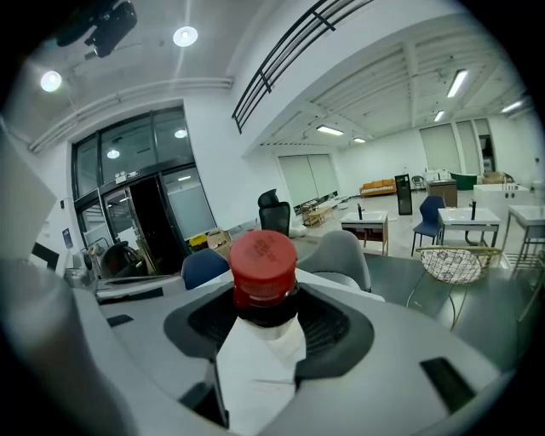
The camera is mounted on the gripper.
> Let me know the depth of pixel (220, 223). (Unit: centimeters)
294.3 cm
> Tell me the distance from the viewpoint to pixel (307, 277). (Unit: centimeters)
43.7 cm
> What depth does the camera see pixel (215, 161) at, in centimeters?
279.6 cm
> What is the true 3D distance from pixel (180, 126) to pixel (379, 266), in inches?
192.1 in
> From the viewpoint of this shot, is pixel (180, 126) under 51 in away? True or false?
false
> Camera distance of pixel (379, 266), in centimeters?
116.9 cm
